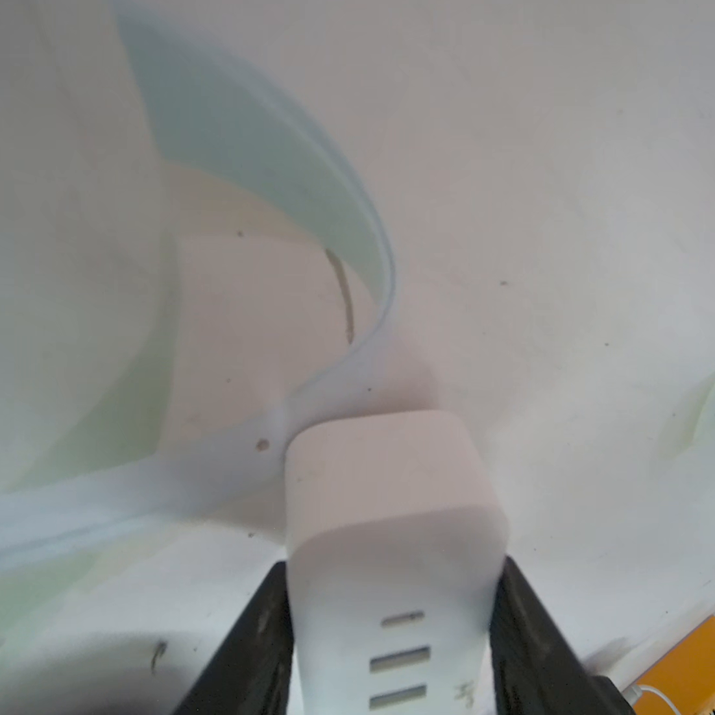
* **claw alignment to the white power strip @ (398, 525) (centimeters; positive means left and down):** (0, -3)
